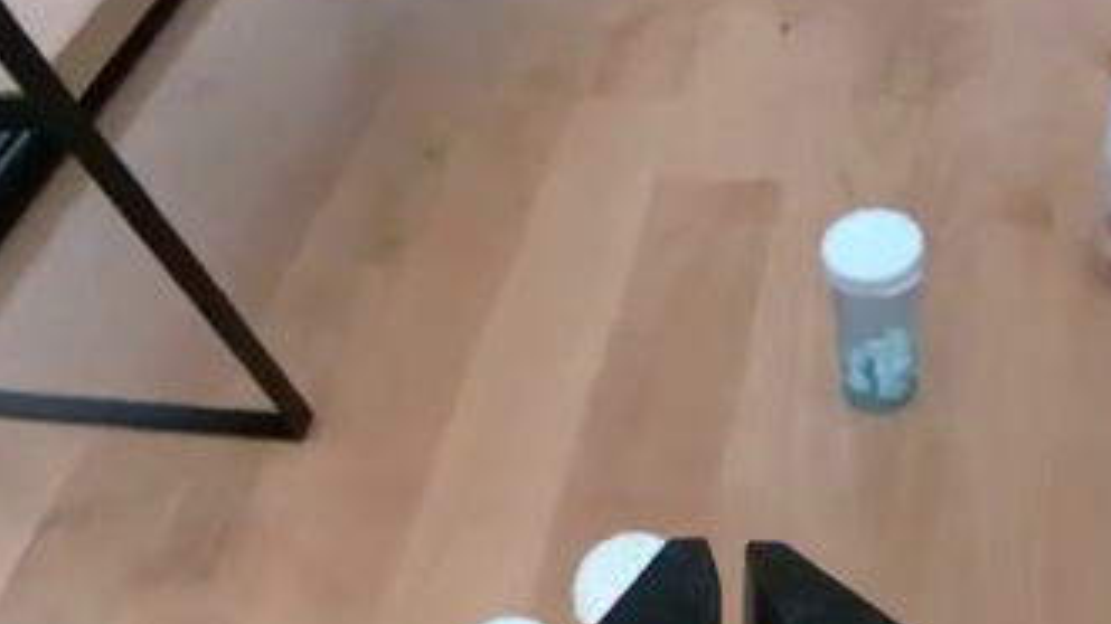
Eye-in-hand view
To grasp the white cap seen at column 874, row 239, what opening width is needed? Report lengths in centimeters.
2.5 centimeters

